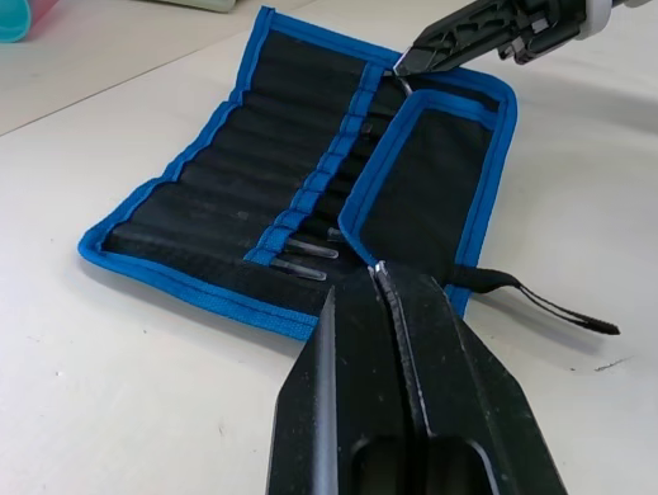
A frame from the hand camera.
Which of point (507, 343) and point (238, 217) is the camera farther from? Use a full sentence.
Of point (507, 343) and point (238, 217), the more remote from the camera is point (238, 217).
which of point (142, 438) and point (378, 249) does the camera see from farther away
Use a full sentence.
In terms of distance to the camera, between point (142, 438) and point (378, 249) the larger belongs to point (378, 249).
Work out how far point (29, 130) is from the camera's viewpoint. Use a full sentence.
The image puts point (29, 130) at a depth of 0.308 m.
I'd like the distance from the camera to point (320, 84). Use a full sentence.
The camera's distance to point (320, 84) comes out to 0.309 m.
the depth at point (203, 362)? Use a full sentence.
In camera coordinates, point (203, 362) has a depth of 0.191 m.
